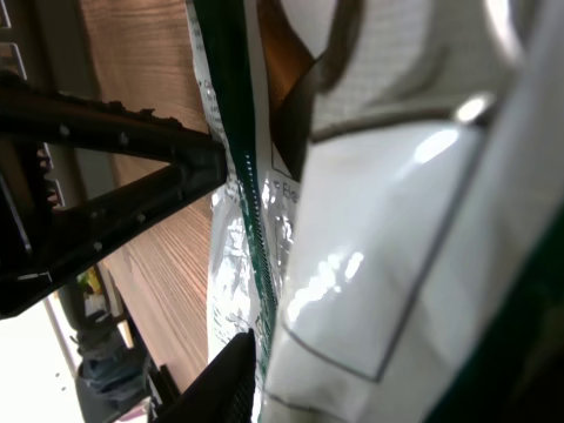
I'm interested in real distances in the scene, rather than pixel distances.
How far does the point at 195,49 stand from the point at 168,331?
0.299 metres

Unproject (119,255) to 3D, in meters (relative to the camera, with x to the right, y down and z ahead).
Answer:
(-0.216, 0.059, 0.521)

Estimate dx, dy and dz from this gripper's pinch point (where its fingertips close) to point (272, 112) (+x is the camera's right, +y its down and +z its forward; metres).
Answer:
(-0.008, -0.062, 0.011)

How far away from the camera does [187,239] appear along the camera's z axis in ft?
0.716

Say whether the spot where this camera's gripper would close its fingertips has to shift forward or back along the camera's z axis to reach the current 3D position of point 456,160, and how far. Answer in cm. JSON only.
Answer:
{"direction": "back", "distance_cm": 4.3}

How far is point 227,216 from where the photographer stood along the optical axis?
0.138 metres

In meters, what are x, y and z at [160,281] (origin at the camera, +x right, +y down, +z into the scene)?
(-0.101, 0.058, 0.324)

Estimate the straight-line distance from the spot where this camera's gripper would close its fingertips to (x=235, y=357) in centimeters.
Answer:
2.4

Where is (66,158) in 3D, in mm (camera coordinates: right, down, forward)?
(-185, -46, 338)

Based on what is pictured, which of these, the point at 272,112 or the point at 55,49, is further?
the point at 55,49

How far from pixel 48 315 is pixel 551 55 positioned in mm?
2903

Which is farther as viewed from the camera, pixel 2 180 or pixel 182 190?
pixel 182 190

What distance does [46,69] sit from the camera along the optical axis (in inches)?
12.18

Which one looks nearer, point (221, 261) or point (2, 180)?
point (2, 180)

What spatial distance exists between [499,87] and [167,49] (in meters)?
0.151

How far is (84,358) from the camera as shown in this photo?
221.8cm

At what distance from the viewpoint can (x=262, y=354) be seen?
0.427ft

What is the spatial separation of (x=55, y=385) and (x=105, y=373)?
605 millimetres

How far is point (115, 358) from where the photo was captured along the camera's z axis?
225.7 centimetres

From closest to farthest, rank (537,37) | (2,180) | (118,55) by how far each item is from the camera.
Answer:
(537,37), (2,180), (118,55)

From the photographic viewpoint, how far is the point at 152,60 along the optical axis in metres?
0.187

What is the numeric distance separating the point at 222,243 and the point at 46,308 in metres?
2.759

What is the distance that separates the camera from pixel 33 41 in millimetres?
299

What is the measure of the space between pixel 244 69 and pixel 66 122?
0.168 ft

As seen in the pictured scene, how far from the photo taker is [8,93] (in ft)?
0.342

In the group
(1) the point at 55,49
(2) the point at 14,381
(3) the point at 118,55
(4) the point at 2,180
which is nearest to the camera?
(4) the point at 2,180

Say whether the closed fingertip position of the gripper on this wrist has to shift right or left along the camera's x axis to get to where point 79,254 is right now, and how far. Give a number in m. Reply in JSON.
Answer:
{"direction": "left", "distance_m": 0.068}
